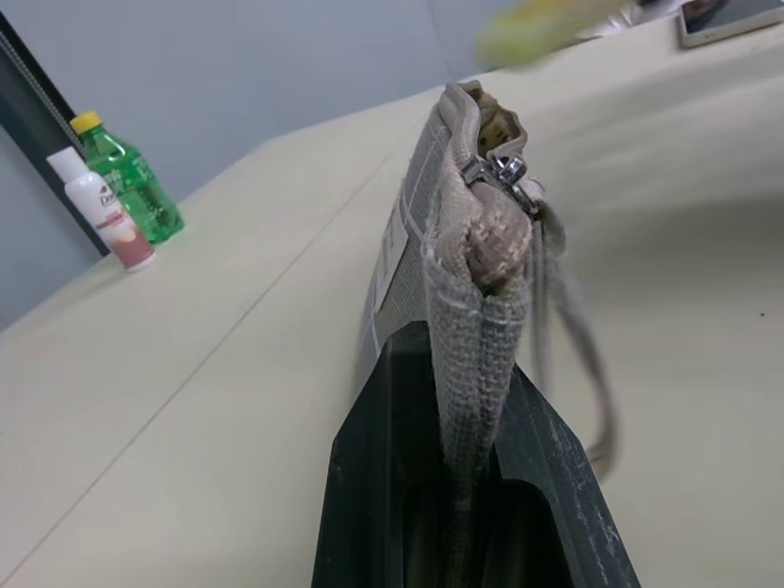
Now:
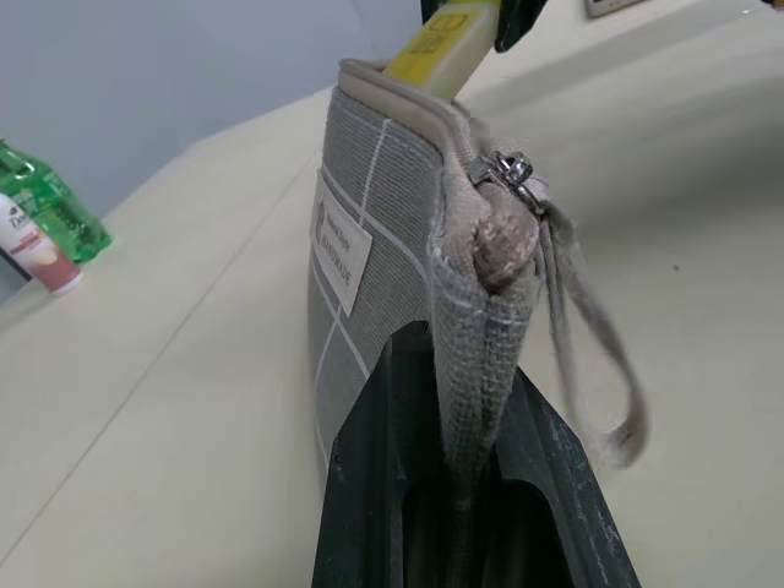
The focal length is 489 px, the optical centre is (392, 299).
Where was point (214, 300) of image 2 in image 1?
[278, 294]
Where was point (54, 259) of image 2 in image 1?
[133, 237]
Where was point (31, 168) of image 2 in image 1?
[122, 151]
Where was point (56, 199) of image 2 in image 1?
[141, 182]
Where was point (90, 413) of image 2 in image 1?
[153, 387]
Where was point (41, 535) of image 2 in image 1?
[102, 494]
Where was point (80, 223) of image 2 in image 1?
[158, 206]
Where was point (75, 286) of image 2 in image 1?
[148, 264]
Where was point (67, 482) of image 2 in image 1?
[129, 448]
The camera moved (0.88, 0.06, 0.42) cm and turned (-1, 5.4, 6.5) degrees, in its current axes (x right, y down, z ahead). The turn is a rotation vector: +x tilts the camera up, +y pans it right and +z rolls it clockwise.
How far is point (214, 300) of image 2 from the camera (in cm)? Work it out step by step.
Match in image 1: (278, 294)
Lens distortion: small
Corrected for the turn = (278, 294) rotated by (1, -5.4, -6.5) degrees = (228, 301)
Disparity in x = 228 - 214 = 14 px
Pixels from centre = 228 - 392 = -164 px
Depth = (focal length * move right - pixels from centre * move ahead) / disparity = (489 * 0.88 - (-164) * 0.42) / 14 = (430.32 - (-68.88)) / 14 = 499.2 / 14 = 35.7 cm
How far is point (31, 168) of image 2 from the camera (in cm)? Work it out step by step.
Match in image 1: (122, 151)
Lens distortion: small
Corrected for the turn = (122, 151) rotated by (1, -5.4, -6.5) degrees = (40, 169)
Disparity in x = 40 - 31 = 9 px, too small to triangulate
Estimated depth: about 52.9 cm
